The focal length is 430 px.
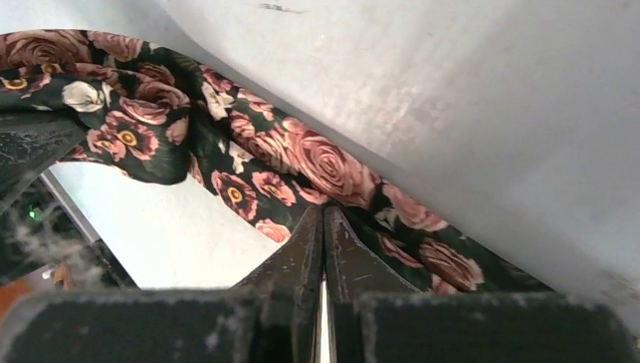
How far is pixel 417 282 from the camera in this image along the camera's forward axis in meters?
0.129

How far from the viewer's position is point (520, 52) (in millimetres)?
95

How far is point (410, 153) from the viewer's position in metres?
0.124

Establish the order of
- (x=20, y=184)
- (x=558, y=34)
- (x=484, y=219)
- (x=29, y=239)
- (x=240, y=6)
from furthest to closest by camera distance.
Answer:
(x=29, y=239) → (x=20, y=184) → (x=240, y=6) → (x=484, y=219) → (x=558, y=34)

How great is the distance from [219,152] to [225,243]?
0.063 metres

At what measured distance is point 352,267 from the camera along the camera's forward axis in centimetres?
9.0

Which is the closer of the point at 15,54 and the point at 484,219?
the point at 484,219

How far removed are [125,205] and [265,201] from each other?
15.3 centimetres

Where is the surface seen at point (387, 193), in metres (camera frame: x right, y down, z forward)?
(0.020, 0.004, 0.130)

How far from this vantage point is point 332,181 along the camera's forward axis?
0.464 feet

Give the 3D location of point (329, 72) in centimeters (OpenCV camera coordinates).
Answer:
(0.3, -3.4, 13.0)

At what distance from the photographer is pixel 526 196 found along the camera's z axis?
10.8cm

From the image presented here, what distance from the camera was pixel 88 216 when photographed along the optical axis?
1.091ft

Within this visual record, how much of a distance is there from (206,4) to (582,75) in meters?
0.124

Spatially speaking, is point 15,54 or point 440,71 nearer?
point 440,71

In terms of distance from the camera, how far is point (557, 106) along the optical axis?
9.4 centimetres

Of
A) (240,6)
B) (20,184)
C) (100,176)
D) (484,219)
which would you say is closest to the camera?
(484,219)

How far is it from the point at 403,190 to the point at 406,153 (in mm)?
12

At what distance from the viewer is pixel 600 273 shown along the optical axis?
0.340 ft

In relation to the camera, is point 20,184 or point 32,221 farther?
point 32,221

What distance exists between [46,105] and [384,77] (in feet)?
0.421

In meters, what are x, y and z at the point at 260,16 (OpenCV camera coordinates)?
(-0.020, -0.054, 0.139)

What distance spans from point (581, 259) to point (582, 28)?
0.056m
